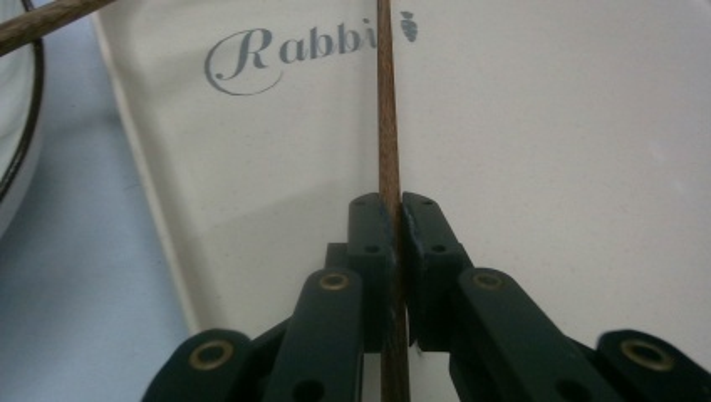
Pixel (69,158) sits 4 in from the camera.
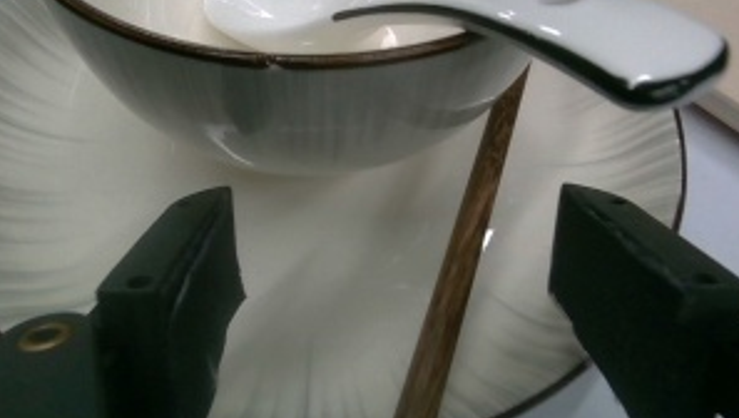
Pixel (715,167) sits 7 in from the camera.
